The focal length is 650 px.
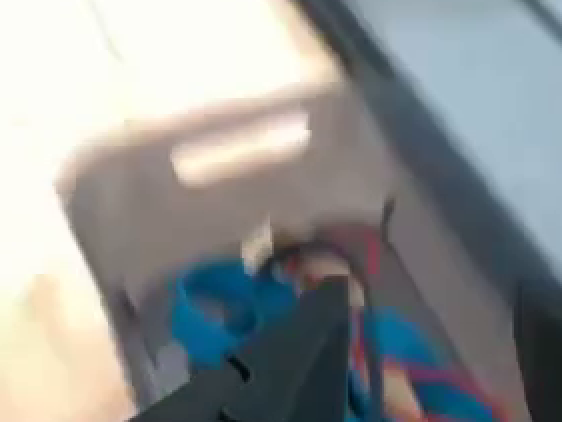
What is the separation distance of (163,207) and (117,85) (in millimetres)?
131

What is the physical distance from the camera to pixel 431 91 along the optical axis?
1562mm

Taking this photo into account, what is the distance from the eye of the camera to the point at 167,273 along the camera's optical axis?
11.07 inches

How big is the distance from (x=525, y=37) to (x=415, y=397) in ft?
5.506

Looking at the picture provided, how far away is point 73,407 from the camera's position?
264 millimetres

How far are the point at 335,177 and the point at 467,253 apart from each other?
0.230 feet

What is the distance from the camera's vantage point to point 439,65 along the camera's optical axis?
1616 mm

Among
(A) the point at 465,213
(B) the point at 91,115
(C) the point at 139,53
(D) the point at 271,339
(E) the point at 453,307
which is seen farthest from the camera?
(C) the point at 139,53

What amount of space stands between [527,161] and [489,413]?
4.291 ft

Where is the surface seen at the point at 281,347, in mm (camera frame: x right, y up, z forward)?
(0, -16, 78)

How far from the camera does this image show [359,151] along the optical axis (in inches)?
11.30

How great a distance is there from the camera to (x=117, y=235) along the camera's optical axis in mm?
246

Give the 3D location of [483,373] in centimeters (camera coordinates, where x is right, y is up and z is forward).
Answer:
(8.4, -6.7, 26.3)

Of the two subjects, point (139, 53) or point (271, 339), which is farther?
point (139, 53)

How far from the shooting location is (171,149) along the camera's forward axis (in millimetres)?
248

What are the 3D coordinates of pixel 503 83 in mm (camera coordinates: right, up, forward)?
(567, 327, 1586)

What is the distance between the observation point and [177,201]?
0.868 ft

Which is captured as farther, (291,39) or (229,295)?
(291,39)

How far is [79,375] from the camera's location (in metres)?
0.271

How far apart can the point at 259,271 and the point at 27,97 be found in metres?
0.180

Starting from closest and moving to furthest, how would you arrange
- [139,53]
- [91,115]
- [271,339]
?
1. [271,339]
2. [91,115]
3. [139,53]

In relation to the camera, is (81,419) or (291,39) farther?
(291,39)

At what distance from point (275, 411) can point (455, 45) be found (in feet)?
5.674
